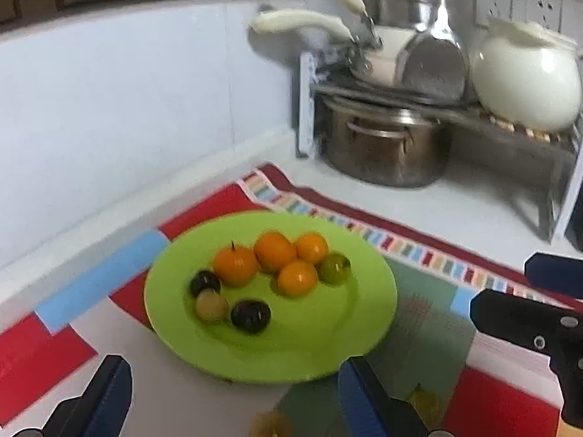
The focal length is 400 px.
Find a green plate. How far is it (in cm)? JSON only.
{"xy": [304, 345], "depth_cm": 30.0}
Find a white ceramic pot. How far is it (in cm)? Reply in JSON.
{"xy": [526, 78], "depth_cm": 32.1}
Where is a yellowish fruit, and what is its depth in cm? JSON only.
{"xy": [270, 430], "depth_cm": 22.8}
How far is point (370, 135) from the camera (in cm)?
47.5
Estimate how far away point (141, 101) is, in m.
0.364
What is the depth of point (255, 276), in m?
0.374
